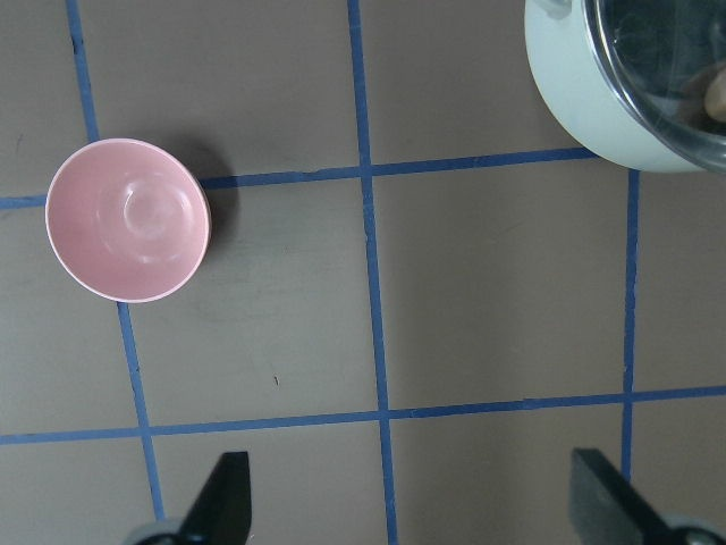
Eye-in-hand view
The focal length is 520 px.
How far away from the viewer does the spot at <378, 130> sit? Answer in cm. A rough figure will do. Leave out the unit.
46

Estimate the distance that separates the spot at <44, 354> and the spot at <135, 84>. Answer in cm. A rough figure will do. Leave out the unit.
27

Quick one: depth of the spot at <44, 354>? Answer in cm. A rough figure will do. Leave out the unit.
51

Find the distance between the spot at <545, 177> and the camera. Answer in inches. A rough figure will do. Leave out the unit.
19

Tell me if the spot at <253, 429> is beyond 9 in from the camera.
yes

